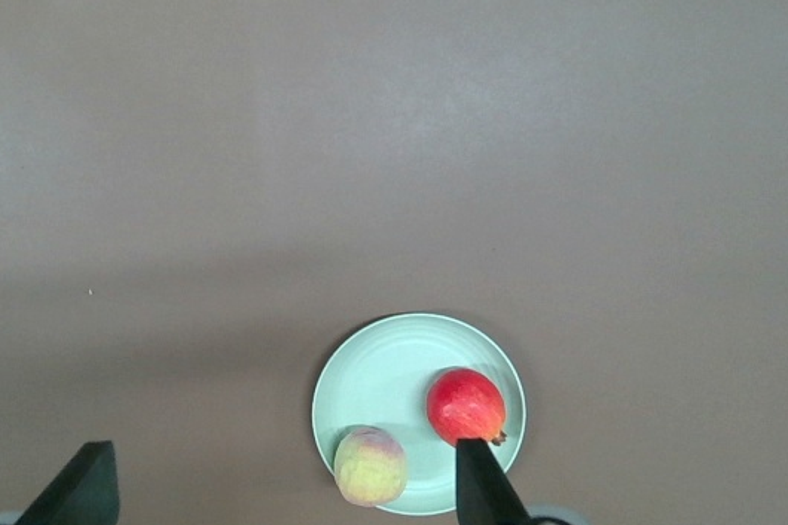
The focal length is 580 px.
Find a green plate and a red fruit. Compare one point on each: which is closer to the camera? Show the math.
Green plate: at (387, 381), depth ~ 62.4 cm
Red fruit: at (464, 406), depth ~ 56.1 cm
Depths: 56.1 < 62.4
Answer: red fruit
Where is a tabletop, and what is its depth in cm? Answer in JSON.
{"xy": [292, 106], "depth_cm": 59.6}
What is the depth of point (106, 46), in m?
0.60
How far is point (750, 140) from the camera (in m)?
0.57
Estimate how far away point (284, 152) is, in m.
0.60
